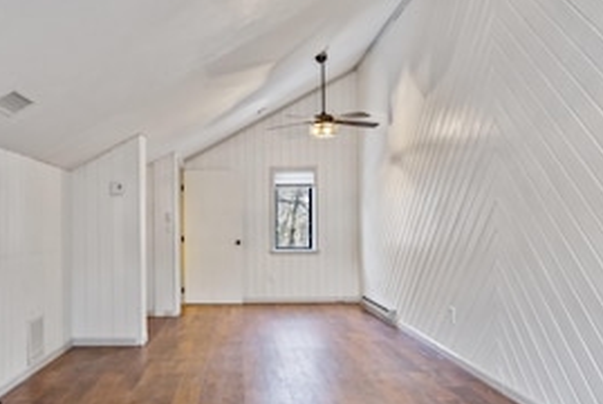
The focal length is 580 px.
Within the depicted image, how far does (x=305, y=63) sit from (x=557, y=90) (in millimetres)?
3397

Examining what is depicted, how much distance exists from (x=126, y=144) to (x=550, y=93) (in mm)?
3627

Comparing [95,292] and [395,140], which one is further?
[395,140]

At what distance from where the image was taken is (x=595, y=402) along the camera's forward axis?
3.10m

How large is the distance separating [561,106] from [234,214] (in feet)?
18.4

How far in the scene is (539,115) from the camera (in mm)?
3531

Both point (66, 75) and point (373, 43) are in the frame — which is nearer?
point (66, 75)

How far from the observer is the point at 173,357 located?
499cm

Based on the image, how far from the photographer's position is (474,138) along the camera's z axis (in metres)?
4.46

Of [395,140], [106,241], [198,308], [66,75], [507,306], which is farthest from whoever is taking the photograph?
[198,308]

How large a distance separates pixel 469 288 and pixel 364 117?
2788 millimetres

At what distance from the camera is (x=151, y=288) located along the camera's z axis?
7.35 meters

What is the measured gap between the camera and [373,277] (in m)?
7.68

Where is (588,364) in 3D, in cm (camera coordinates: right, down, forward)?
(143, 84, 314)

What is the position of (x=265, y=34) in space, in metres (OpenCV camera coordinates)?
(-0.29, -1.16, 4.10)

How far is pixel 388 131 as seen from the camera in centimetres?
689

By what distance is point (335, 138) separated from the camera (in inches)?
342

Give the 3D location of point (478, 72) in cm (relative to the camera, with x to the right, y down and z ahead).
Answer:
(122, -91, 441)

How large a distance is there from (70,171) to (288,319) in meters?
3.24

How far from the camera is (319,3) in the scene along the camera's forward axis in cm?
414

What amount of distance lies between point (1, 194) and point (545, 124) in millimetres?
3455

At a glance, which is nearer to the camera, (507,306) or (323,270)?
(507,306)

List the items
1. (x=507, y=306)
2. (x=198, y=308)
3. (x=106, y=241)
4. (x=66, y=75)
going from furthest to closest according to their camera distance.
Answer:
(x=198, y=308), (x=106, y=241), (x=507, y=306), (x=66, y=75)
